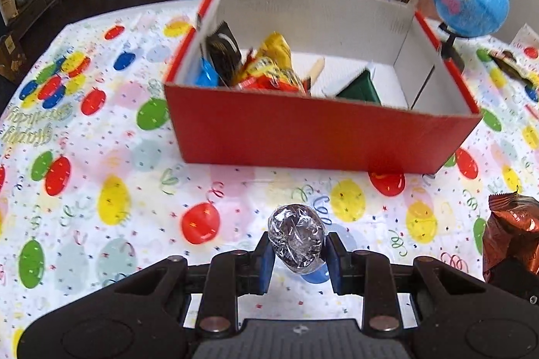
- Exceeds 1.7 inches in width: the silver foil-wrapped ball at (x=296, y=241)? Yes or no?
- no
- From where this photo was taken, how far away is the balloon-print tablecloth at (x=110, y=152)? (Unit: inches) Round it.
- 11 inches
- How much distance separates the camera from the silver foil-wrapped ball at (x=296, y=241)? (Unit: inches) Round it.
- 5 inches
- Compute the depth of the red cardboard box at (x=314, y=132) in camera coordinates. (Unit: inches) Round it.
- 9 inches
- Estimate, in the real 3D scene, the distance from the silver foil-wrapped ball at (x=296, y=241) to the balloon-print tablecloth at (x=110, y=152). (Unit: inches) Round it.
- 10 inches
